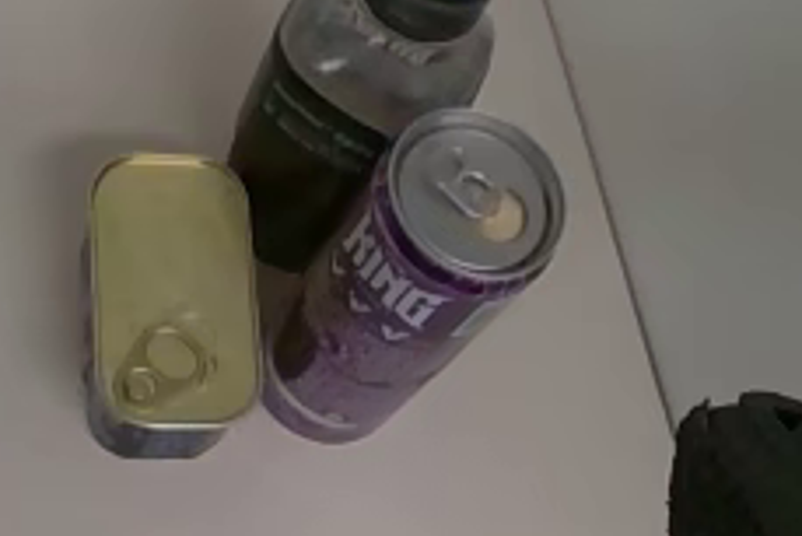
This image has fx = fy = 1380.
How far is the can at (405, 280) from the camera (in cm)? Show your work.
True span ≈ 4.9 cm
Endpoints: (343, 232), (473, 333)
Span in pixels = √((473 − 343)² + (333 − 232)²) = 165 px
Depth = focal length × true span / span in pixels = 1380 × 4.9 / 165 = 41.0 cm
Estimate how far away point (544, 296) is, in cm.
56.7
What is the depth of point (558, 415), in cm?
54.8
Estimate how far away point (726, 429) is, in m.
0.101
